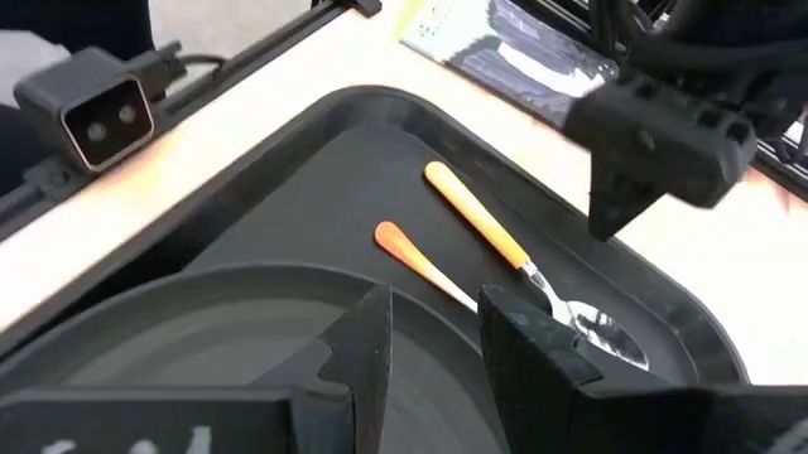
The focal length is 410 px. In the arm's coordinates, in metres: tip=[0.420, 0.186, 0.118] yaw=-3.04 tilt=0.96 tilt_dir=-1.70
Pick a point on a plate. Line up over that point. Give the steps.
Plate: at (190, 341)
Going straight down, the gripper lands at: (344, 391)
Gap right in the image ≈ -0.076 m
Gap up in the image ≈ 0.014 m
Image right, in the arm's axes = (cos(yaw), sin(yaw)) = (cos(-3.04), sin(-3.04)) = (-0.995, -0.101)
Image up, in the arm's axes = (-sin(yaw), cos(yaw)) = (0.101, -0.995)
Move = gap right · image right + gap up · image up = -0.076 · (-0.995, -0.101) + 0.014 · (0.101, -0.995) = (0.077, -0.006) m
Target = tip + move = (0.420, 0.186) + (0.077, -0.006) = (0.497, 0.180) m
Length of the move = √(0.077² + (-0.006)²) = 0.077 m
Lined up to begin with (within 0.02 m)? 0.077 ≥ 0.02, so no
